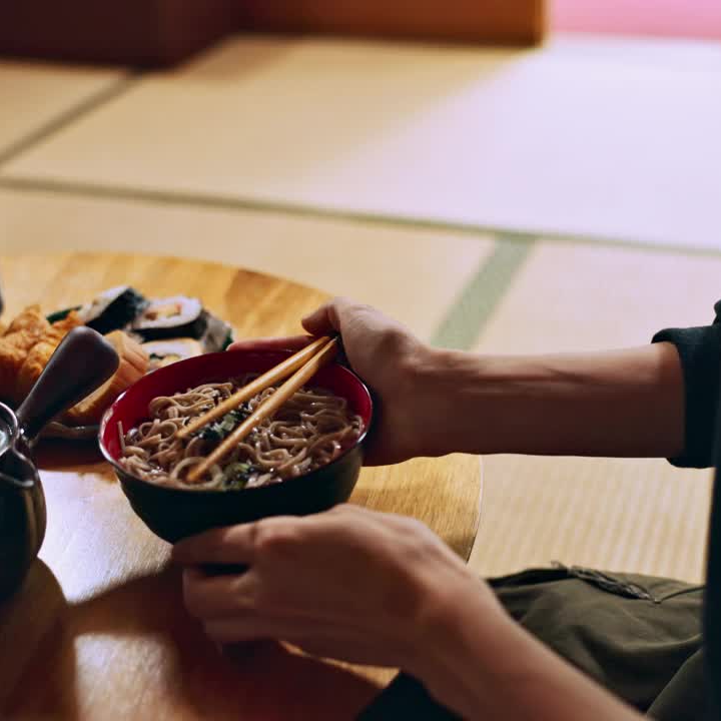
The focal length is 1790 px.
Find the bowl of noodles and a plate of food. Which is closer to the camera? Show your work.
Bowl of noodles: at (248, 473), depth ≈ 97.0 cm
Plate of food: at (121, 327), depth ≈ 121.2 cm
Compare the depths: 97.0 < 121.2
Answer: bowl of noodles
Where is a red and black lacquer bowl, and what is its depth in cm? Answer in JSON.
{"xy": [230, 503], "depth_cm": 93.0}
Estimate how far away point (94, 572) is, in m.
0.996
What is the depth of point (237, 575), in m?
0.933
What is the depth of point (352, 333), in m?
1.095
